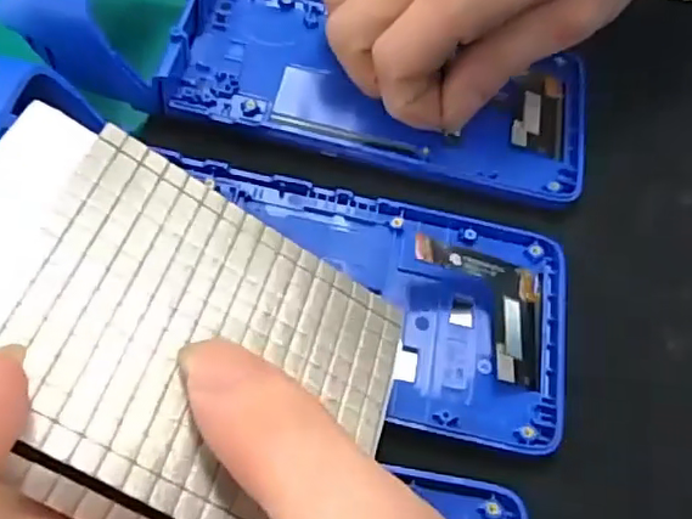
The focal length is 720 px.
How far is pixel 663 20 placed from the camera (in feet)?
1.14

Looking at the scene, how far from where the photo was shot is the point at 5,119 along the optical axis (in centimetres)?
21.1

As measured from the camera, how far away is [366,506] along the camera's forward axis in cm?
13.0

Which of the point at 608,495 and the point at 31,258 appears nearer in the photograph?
the point at 31,258

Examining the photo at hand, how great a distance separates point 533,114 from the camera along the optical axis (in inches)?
11.63

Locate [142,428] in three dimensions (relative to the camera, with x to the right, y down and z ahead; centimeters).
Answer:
(-4.4, 3.6, 15.2)

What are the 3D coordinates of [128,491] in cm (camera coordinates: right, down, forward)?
(-4.4, 4.7, 14.5)

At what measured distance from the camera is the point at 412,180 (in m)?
0.28

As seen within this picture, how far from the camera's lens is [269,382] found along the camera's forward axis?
0.15m

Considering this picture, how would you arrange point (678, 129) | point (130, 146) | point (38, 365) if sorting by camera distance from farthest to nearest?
point (678, 129), point (130, 146), point (38, 365)

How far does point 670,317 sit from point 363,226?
115mm

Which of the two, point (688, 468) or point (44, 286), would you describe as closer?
point (44, 286)

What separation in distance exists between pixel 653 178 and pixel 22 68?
0.24 m

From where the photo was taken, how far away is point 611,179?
0.957ft

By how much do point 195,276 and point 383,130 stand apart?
0.429 ft

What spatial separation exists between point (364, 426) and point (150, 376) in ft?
0.19

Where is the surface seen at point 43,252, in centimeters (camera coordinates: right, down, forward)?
(-6.7, -0.2, 15.5)

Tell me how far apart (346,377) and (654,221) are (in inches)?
6.28

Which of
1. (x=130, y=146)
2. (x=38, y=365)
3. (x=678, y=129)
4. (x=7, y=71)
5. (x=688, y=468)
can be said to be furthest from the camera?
(x=678, y=129)

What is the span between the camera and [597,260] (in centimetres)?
27.5

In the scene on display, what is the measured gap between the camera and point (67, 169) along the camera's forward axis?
0.17 m

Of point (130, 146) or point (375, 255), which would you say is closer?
point (130, 146)

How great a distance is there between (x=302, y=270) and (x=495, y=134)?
0.419ft
